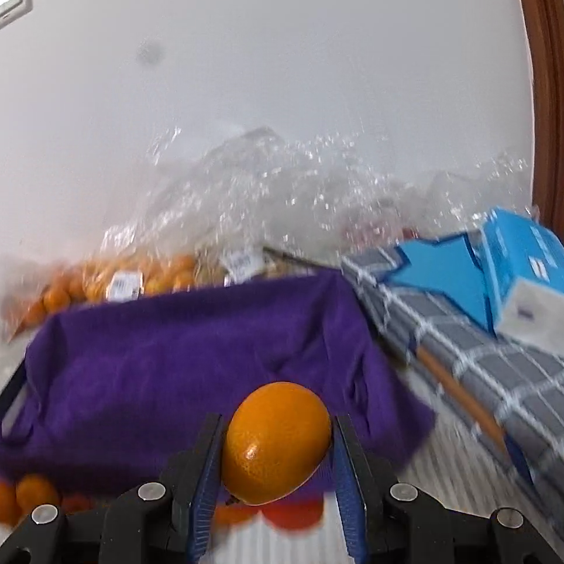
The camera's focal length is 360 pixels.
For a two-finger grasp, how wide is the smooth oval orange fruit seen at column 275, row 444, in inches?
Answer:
The smooth oval orange fruit seen at column 275, row 444: about 1.2 inches.
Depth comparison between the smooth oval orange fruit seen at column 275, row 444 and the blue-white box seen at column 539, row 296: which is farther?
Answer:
That's the blue-white box.
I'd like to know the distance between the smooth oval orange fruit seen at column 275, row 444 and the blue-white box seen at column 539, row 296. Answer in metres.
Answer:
Looks like 0.240 metres.
